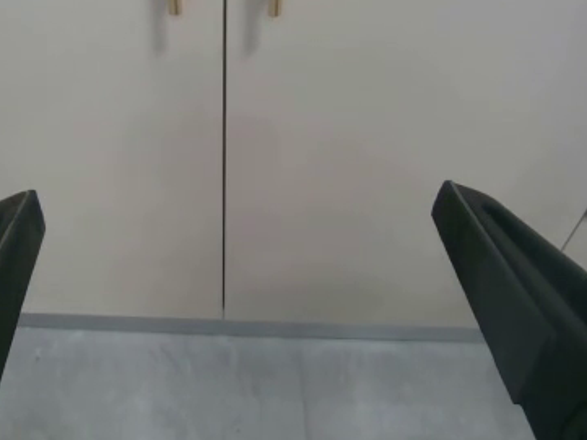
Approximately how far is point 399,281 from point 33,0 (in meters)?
0.506

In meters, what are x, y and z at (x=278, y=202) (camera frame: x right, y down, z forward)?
(-0.019, -0.019, 0.584)

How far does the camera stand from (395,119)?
20.59 inches

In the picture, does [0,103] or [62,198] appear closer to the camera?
[0,103]

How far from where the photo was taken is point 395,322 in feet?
2.439

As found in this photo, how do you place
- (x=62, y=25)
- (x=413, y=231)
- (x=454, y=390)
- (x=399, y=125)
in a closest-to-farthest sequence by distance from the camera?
(x=62, y=25), (x=399, y=125), (x=413, y=231), (x=454, y=390)

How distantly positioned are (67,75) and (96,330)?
46.1cm

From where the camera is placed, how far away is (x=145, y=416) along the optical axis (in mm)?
712

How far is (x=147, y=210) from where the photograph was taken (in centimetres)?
57.8

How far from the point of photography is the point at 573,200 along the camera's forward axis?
0.610m

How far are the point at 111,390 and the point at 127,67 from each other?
0.480 metres

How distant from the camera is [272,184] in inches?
22.34

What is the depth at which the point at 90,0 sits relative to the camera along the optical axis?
1.372ft

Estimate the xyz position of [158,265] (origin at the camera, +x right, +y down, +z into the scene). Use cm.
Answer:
(-16.7, 5.6, 64.1)

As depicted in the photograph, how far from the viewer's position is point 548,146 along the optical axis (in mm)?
558

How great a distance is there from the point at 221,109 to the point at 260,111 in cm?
3.7

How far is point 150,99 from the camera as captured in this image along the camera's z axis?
1.594ft

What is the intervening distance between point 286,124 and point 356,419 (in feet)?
1.467

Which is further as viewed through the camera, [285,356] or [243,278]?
[285,356]

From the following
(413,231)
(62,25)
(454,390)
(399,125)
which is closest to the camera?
(62,25)

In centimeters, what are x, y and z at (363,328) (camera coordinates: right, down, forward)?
(9.9, 16.3, 82.5)

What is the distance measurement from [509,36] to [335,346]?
50.9 centimetres

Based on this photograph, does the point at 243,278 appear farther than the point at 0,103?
Yes
